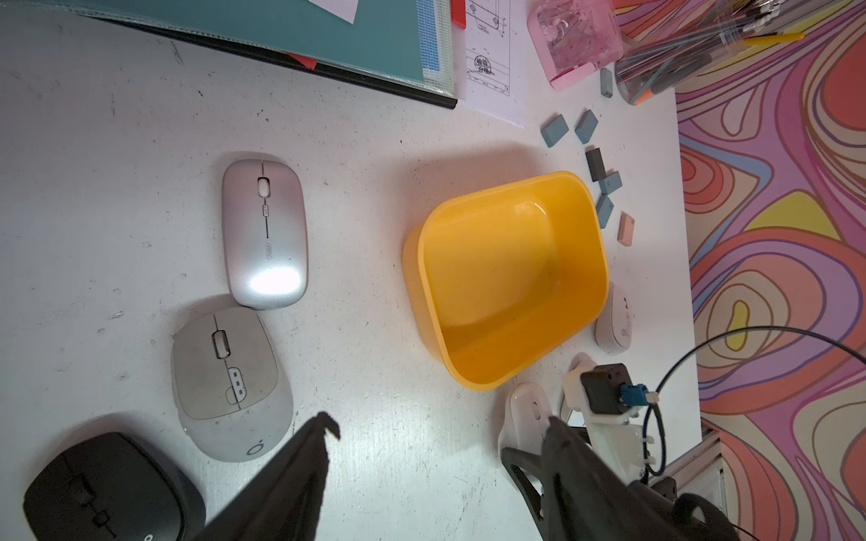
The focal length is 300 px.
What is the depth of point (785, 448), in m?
0.555
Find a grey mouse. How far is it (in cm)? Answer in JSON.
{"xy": [263, 196], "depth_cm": 23.1}
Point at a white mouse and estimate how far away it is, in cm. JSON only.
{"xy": [230, 382], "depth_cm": 20.4}
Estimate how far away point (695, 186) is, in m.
0.683
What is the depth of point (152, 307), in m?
0.214
